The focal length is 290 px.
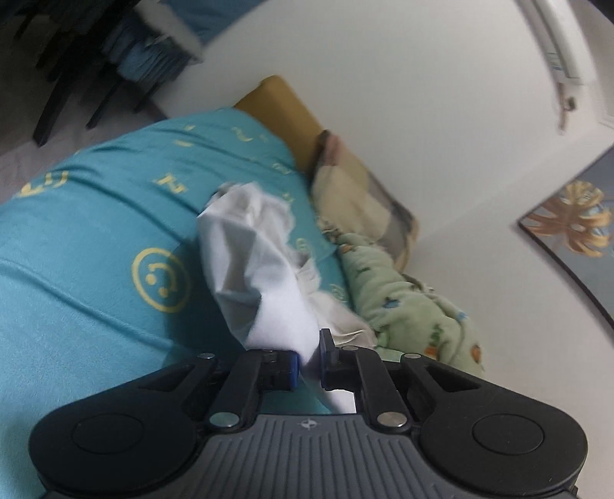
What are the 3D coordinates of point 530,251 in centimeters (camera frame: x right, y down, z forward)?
(95.9, -7.1, 97.5)

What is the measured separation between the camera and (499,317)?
0.932 meters

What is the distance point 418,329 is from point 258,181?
1.725 ft

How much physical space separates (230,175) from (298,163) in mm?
592

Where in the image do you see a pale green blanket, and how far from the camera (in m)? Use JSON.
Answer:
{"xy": [407, 307], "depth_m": 0.692}

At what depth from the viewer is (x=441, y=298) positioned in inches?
34.18

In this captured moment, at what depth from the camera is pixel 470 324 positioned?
69.1 cm

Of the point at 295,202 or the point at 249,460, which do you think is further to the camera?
the point at 295,202

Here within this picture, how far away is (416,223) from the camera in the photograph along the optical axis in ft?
4.323

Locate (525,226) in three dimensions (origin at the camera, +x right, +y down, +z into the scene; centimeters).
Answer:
(99.9, -19.3, 104.4)

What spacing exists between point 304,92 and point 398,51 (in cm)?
47.4

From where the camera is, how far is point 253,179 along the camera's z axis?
634mm

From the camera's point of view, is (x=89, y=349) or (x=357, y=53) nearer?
(x=89, y=349)

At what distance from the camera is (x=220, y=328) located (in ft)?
1.006

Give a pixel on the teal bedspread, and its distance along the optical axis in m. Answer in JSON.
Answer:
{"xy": [85, 246], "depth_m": 0.205}

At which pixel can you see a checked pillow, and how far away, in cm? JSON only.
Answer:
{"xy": [365, 196], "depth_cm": 108.8}

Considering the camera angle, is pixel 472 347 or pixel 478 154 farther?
pixel 478 154

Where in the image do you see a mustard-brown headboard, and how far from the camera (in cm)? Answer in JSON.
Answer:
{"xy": [280, 108], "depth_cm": 97.9}

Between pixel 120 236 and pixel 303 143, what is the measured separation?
36.88 inches

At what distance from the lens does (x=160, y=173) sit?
35.5 cm

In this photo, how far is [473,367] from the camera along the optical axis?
59.5 cm
